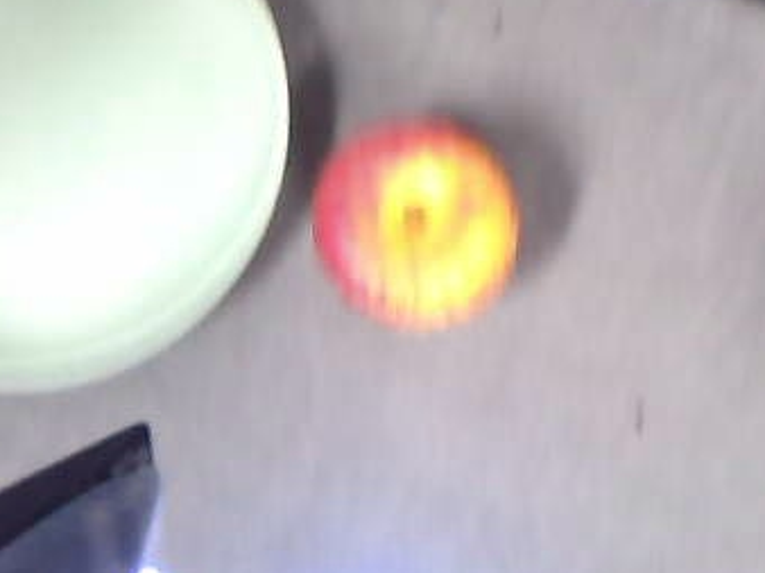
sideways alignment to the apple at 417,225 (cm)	left 3.4
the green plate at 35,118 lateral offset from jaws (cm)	left 19.3
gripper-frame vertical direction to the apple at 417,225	down
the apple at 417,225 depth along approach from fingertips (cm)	20.2
